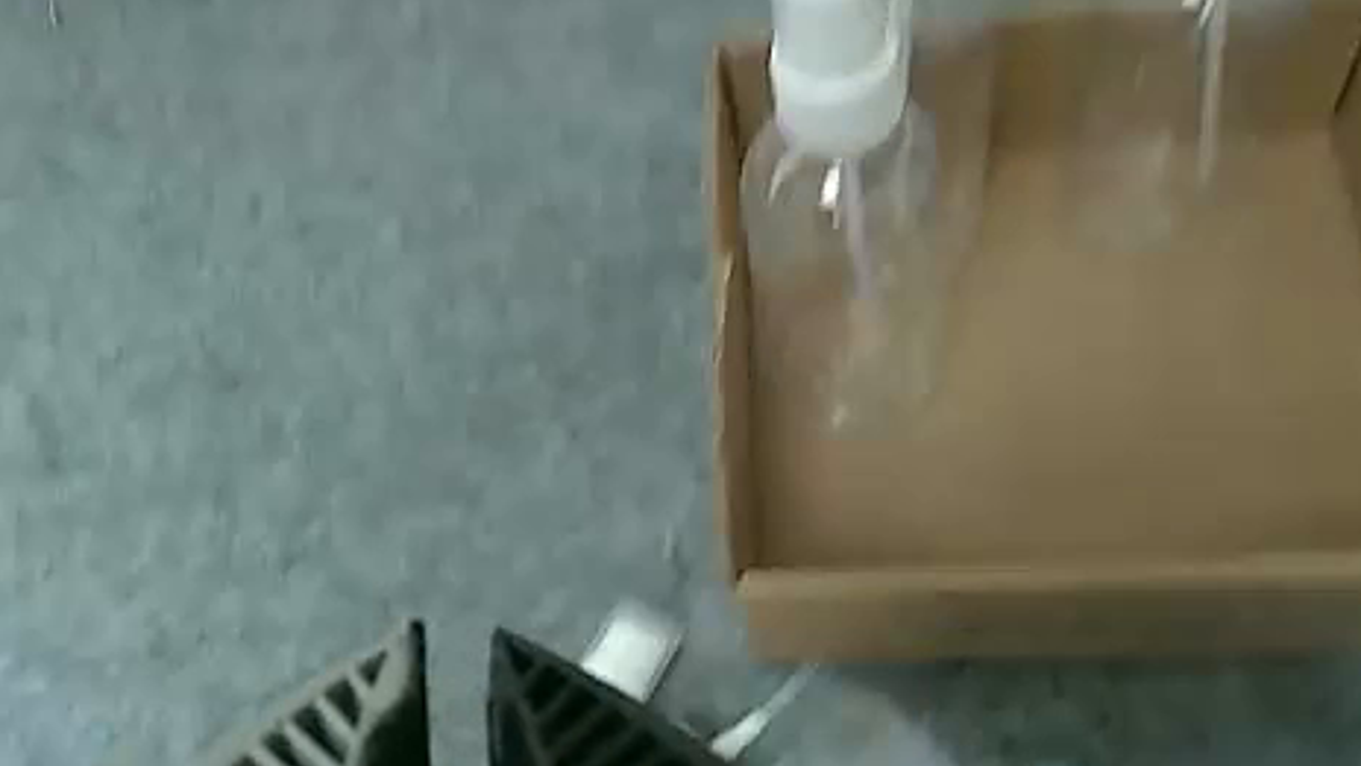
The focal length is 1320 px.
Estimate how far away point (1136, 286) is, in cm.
33.8
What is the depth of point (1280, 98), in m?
0.341
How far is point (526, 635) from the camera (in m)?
0.331
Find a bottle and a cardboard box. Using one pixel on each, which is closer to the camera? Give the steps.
Bottle: at (843, 227), depth ~ 26.9 cm
Cardboard box: at (1209, 441), depth ~ 31.4 cm
Compare the depths: 26.9 < 31.4
Closer: bottle
